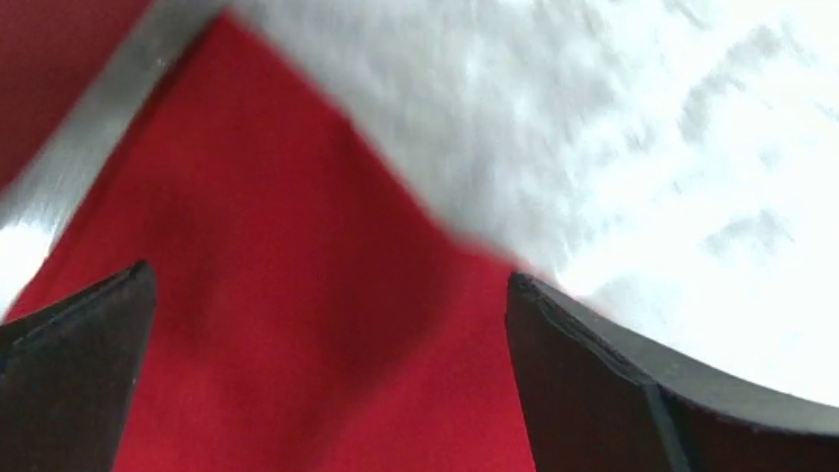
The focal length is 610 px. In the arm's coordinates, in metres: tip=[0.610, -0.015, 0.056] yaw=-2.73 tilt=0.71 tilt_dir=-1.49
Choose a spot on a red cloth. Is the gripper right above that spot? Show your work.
Red cloth: at (325, 432)
Going straight down, the gripper lands at: (305, 250)
Error right in the image ≈ 0.006 m
Error up in the image ≈ -0.059 m
Image right, in the arm's axes = (cos(yaw), sin(yaw)) = (cos(-2.73), sin(-2.73)) = (-0.916, -0.400)
Image up, in the arm's axes = (-sin(yaw), cos(yaw)) = (0.400, -0.916)
Move = error right × image right + error up × image up = 0.006 × (-0.916, -0.400) + (-0.059) × (0.400, -0.916) = (-0.029, 0.052) m
Goal = tip + move = (0.610, -0.015) + (-0.029, 0.052) = (0.581, 0.037) m
Length of the move = √((-0.029)² + 0.052²) = 0.060 m
Lined up (within 0.02 m)? 0.060 ≥ 0.02, so no
